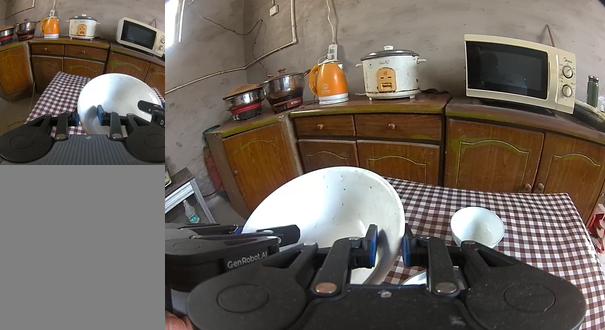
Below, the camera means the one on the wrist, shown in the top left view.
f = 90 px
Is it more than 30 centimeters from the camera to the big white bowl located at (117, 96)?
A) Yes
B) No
B
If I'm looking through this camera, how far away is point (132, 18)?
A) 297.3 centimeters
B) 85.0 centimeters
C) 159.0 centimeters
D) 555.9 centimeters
B
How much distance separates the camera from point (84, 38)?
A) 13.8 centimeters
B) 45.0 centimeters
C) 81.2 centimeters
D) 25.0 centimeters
C
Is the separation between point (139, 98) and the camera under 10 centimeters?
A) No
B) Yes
A
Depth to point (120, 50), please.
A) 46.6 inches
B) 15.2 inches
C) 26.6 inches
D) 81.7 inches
C
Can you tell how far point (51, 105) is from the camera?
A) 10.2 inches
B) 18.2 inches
B
